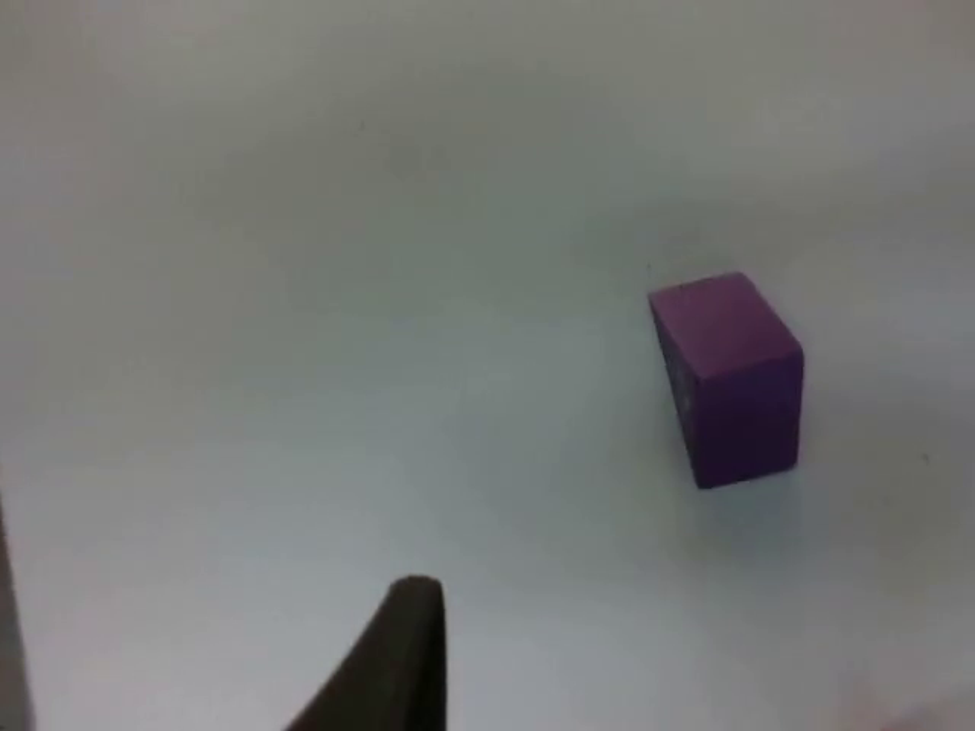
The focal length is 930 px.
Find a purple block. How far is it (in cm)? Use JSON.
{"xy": [733, 357], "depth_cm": 23.5}
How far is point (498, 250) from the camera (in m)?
0.273
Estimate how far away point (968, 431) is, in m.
0.270
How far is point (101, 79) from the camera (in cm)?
27.6
